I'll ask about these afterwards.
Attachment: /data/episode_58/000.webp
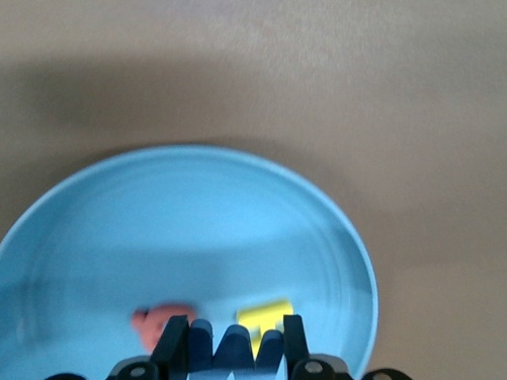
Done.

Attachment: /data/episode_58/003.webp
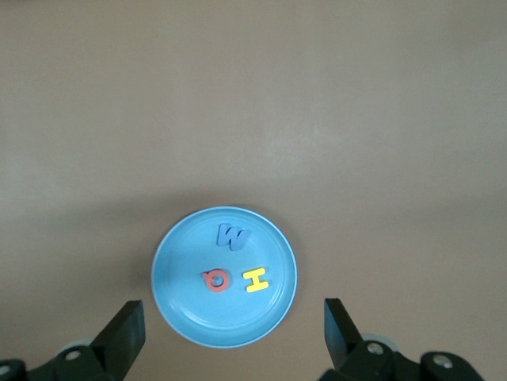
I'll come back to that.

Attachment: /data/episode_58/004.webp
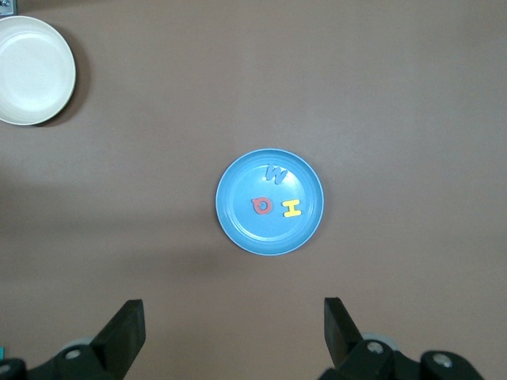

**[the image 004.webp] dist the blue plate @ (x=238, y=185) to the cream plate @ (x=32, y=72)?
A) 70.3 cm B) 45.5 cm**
B

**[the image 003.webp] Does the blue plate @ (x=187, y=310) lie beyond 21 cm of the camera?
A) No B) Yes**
B

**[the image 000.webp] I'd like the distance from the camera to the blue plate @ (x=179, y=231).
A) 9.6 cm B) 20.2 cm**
B

